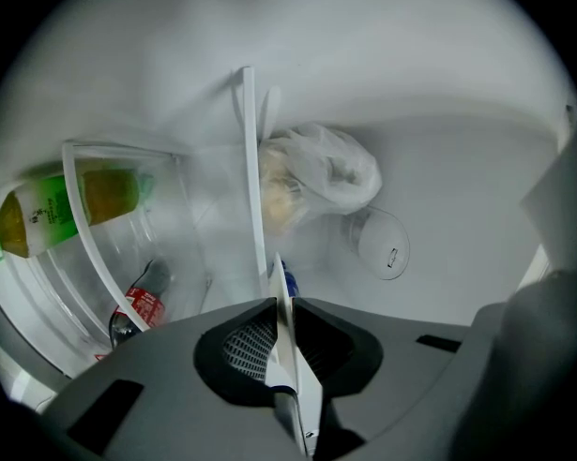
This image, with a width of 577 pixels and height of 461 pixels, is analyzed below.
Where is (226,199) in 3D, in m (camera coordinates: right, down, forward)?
(-0.160, -0.081, 0.344)

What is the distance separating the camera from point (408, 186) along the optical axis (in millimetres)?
159

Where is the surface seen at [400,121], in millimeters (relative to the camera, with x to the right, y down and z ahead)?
(146, -143, 127)

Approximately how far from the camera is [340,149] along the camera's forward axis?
0.164 m

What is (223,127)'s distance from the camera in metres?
0.173

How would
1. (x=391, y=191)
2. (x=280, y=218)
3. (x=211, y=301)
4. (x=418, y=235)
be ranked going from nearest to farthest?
(x=418, y=235), (x=391, y=191), (x=280, y=218), (x=211, y=301)

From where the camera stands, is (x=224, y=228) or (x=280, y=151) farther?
(x=224, y=228)

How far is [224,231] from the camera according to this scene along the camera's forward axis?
37.7 centimetres

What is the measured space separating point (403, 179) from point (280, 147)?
0.658 ft

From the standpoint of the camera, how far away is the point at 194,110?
0.102 metres

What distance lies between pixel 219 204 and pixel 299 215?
0.703ft

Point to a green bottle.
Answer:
[55, 213]

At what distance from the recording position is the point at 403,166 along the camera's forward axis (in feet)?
0.516

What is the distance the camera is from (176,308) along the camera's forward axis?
0.952 ft

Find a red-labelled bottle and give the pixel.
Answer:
(142, 306)

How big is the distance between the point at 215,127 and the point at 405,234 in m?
0.325

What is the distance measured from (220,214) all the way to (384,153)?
0.385 m

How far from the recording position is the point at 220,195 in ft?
1.107

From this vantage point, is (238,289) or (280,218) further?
(238,289)
